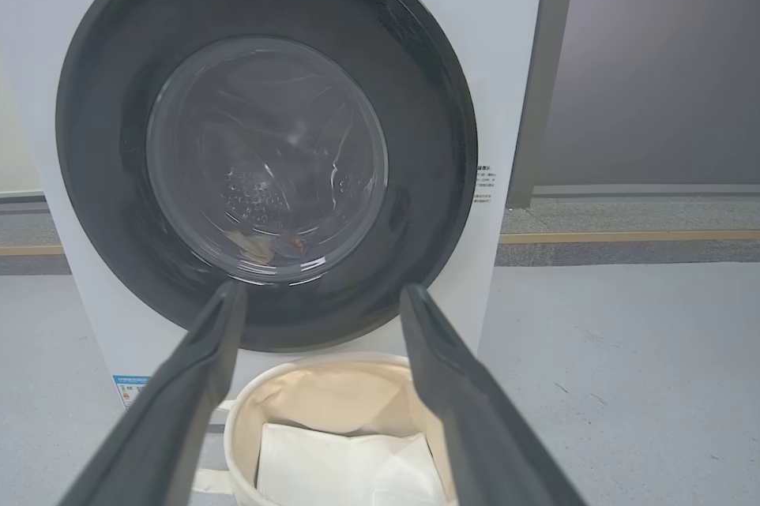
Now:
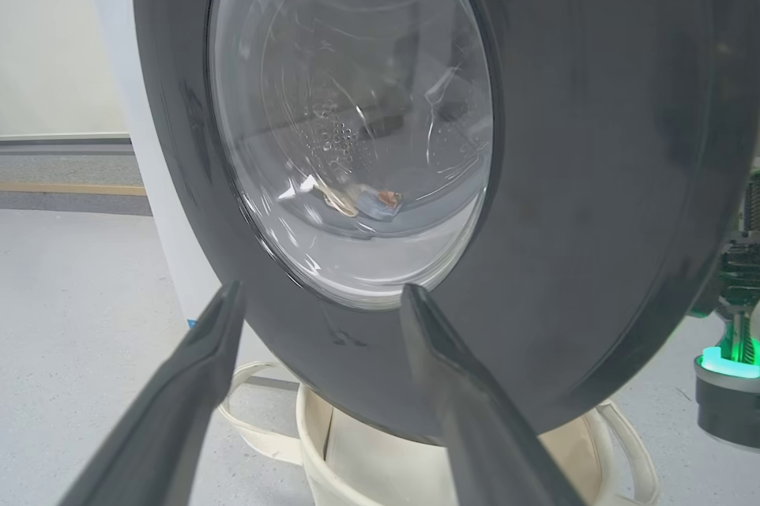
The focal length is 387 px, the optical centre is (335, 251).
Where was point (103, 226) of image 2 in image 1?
[13, 289]
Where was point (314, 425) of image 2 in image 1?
[241, 458]
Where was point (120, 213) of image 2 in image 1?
[32, 274]
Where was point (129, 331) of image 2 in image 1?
[50, 397]
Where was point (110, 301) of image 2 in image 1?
[27, 368]
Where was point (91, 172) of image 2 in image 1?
out of view
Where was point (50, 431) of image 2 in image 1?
out of view
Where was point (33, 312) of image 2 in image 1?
out of view
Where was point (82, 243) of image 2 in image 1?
out of view
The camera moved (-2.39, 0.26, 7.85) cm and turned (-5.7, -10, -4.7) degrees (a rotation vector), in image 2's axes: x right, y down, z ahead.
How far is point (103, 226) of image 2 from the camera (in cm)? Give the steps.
In image 1: (13, 289)
Lens distortion: too large to triangulate
Depth by eye: about 130.6 cm
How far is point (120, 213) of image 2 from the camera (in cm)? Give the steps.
In image 1: (32, 274)
Lens distortion: small
With the camera's turn undone = (32, 274) rotated by (5.7, 10, 4.7) degrees = (129, 215)
Disparity in x = 129 - 120 = 9 px, too small to triangulate
Depth by eye: about 138.5 cm
